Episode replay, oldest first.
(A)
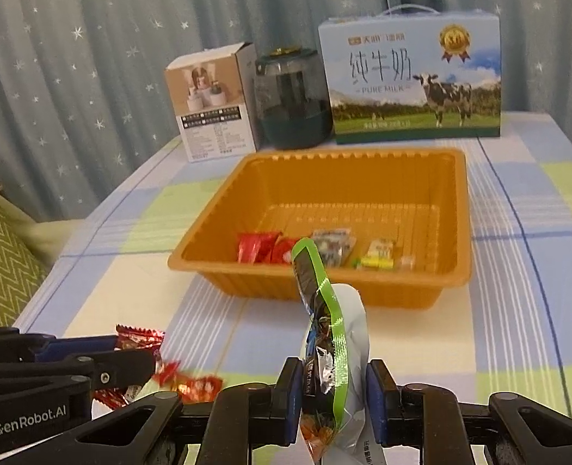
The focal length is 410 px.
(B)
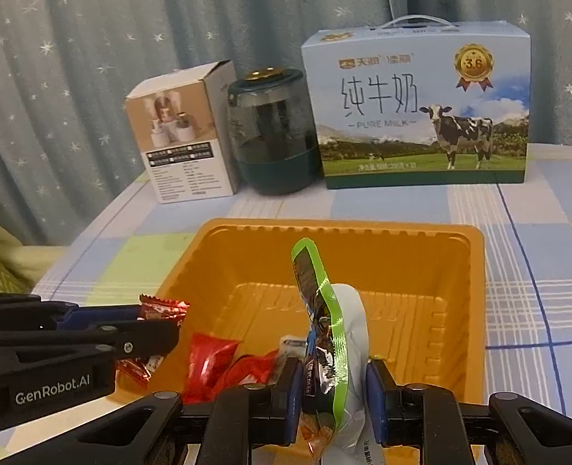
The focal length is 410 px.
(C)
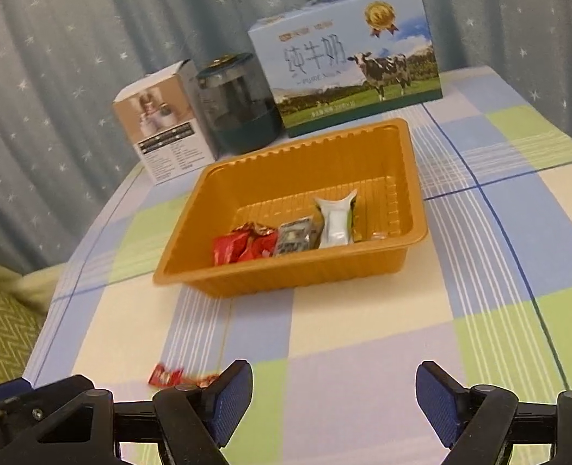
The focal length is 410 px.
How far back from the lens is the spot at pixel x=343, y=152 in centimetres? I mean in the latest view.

~49.2cm

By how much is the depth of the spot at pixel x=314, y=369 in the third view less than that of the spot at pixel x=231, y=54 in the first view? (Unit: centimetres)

29.3cm

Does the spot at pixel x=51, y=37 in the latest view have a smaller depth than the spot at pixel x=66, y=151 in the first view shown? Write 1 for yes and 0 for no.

1

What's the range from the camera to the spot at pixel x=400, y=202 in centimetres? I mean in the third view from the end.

~47.1cm

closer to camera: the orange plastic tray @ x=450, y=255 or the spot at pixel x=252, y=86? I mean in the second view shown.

the orange plastic tray @ x=450, y=255

